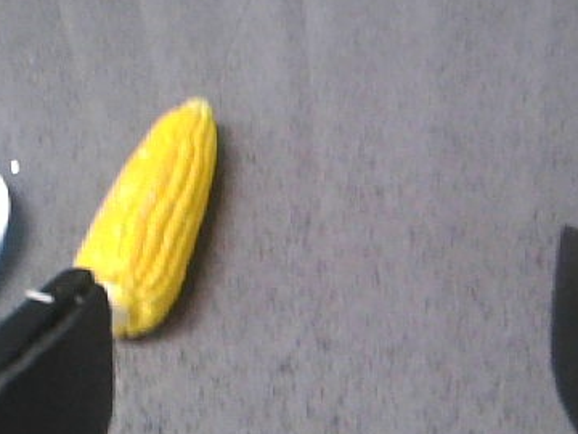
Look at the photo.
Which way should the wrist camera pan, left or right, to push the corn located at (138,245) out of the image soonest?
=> right
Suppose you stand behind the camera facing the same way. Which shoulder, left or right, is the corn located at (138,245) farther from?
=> right
